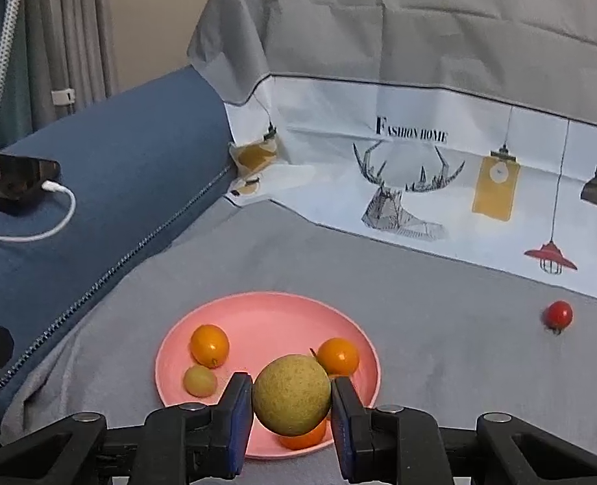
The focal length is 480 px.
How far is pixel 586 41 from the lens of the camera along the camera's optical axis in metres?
0.606

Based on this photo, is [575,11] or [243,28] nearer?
[575,11]

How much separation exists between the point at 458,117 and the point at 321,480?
1.847ft

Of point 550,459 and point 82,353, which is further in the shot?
point 82,353

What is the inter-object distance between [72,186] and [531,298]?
536 millimetres

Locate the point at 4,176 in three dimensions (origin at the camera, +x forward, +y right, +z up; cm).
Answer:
(40.6, -28.3, 6.8)

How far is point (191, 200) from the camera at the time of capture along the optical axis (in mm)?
655

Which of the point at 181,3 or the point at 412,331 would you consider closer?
the point at 412,331

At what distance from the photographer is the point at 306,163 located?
2.630 ft

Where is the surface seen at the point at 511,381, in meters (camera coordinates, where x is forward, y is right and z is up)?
(0.435, 0.211, -0.135)

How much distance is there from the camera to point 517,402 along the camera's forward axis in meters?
0.412

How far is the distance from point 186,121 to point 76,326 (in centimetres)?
33.1

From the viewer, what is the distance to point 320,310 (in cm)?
48.9

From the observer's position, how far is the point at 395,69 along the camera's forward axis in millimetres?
715

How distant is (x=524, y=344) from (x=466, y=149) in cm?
34.0

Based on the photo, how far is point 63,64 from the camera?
0.869 m

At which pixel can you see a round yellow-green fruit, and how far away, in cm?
(291, 391), 12.9 cm

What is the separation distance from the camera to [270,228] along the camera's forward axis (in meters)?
0.650
